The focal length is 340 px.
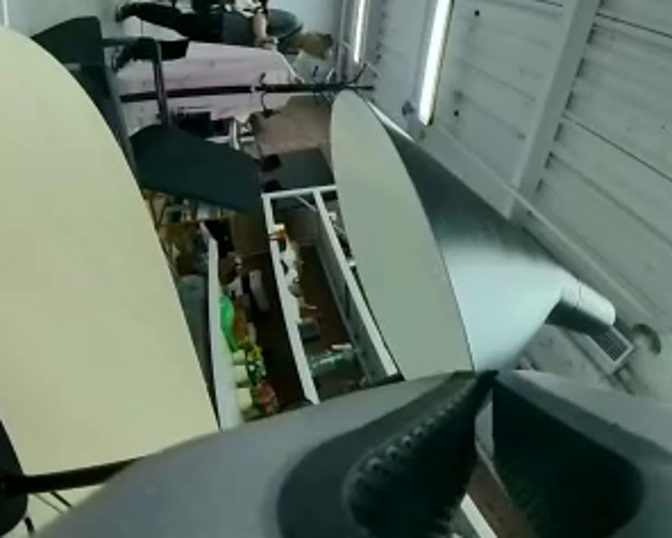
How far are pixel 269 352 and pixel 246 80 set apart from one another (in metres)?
1.857

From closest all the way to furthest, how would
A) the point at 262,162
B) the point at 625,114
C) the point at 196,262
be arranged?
the point at 625,114 < the point at 196,262 < the point at 262,162

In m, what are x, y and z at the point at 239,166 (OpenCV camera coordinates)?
(-0.363, -0.357, 1.269)

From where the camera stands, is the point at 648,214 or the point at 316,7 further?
the point at 316,7

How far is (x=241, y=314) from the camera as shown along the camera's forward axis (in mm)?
2665

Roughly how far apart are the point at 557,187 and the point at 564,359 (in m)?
1.270

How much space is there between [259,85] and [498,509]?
9.740ft

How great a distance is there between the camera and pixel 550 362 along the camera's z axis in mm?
2124

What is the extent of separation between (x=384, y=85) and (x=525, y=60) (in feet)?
10.497

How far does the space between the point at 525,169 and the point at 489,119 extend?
0.825 m

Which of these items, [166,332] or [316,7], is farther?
[316,7]

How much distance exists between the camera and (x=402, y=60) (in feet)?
13.415

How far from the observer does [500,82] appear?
2.357m

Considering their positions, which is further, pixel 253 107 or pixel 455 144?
pixel 455 144

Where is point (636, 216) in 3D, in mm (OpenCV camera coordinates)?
(1733, -255, 1461)

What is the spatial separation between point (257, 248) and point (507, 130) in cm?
253.3

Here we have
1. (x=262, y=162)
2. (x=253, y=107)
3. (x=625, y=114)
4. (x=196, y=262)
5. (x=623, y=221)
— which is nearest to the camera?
(x=625, y=114)

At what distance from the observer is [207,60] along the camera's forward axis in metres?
1.765

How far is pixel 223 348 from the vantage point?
217.5cm

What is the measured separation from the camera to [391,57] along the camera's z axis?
14.631 ft

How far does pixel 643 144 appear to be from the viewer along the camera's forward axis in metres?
1.289

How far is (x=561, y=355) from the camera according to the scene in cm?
199.3

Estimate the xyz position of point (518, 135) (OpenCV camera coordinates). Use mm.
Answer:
(1408, -1071, 2301)
